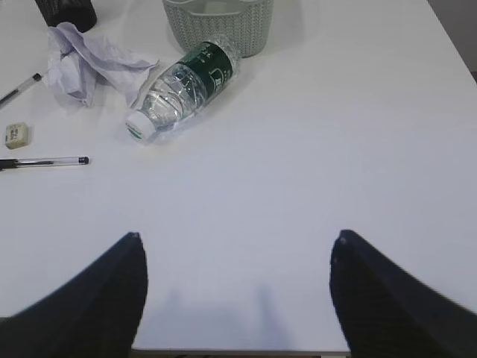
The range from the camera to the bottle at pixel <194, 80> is 17 in.
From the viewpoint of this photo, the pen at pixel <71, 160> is 17 in away.
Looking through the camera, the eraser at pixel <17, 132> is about 18 in away.
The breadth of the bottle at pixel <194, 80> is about 2 in.
